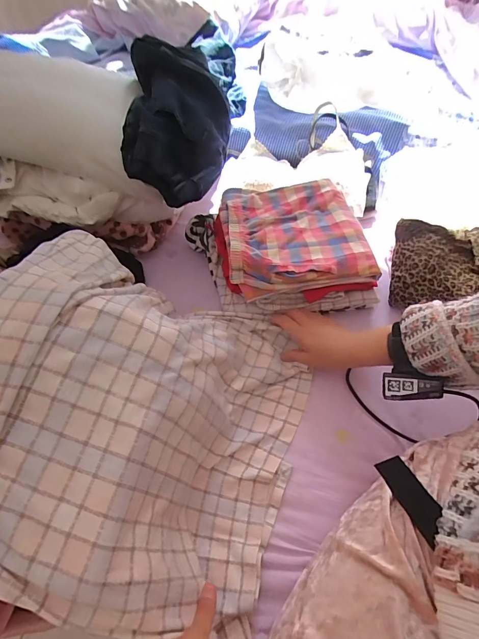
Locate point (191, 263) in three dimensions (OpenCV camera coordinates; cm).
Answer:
(-9.5, -11.2, 70.0)

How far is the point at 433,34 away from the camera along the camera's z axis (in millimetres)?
993

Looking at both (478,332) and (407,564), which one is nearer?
(407,564)

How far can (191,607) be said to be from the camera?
1.237 ft

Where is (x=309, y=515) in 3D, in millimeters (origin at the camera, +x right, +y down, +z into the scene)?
(92, 261, 469)

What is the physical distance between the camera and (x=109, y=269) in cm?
50.9

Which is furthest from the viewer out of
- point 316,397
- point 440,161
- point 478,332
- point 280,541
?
point 440,161

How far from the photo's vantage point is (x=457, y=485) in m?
0.328

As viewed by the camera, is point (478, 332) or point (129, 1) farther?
point (129, 1)

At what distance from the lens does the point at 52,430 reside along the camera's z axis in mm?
350

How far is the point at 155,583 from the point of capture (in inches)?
13.78

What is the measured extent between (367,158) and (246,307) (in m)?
0.460

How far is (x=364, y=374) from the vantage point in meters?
0.566

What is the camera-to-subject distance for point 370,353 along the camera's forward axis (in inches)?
19.31

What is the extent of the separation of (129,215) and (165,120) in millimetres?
186

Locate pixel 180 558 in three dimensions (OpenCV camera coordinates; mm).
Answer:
(-67, 271, 400)

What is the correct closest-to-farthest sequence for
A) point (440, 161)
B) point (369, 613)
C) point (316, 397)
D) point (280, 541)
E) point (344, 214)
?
point (369, 613) → point (280, 541) → point (316, 397) → point (344, 214) → point (440, 161)

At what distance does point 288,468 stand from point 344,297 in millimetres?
282

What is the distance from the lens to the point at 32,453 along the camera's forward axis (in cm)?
34.2

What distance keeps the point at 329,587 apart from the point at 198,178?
0.561m

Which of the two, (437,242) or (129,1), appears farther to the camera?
(129,1)

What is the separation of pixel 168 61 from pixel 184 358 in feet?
1.701

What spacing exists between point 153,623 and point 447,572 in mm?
274
